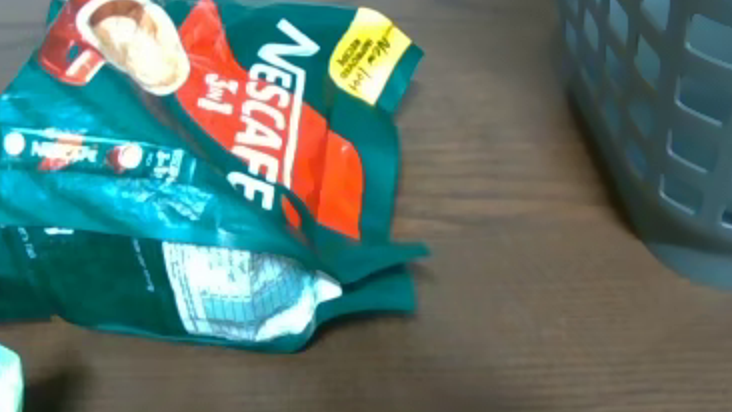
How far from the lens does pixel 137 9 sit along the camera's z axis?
295 mm

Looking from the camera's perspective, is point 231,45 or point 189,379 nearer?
point 189,379

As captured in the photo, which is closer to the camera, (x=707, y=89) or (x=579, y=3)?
(x=707, y=89)

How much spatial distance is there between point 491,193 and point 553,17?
0.653ft

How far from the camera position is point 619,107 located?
0.915 feet

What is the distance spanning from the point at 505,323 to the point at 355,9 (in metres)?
0.19

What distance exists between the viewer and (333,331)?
11.15 inches

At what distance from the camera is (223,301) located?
257mm

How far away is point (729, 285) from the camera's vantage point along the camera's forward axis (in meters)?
0.28

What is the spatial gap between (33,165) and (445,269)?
17.8cm

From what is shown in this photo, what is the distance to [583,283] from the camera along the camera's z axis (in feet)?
0.96

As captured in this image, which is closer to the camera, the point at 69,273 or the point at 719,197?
the point at 719,197

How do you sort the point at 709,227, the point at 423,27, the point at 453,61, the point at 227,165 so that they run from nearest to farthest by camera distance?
1. the point at 709,227
2. the point at 227,165
3. the point at 453,61
4. the point at 423,27

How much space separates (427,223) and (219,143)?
112mm

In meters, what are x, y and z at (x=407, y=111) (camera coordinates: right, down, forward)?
(0.025, -0.058, 0.402)

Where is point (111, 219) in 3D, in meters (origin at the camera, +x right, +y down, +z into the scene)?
(-0.092, 0.005, 0.235)

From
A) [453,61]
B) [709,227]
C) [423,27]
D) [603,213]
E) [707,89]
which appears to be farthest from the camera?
[423,27]

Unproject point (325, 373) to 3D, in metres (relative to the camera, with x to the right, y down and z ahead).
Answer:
(-0.017, 0.070, 0.268)

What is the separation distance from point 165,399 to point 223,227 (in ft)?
0.28

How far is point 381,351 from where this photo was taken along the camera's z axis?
27.4 centimetres

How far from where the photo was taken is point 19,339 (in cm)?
29.5

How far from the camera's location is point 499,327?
0.28 metres

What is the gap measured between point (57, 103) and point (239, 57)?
0.10 meters
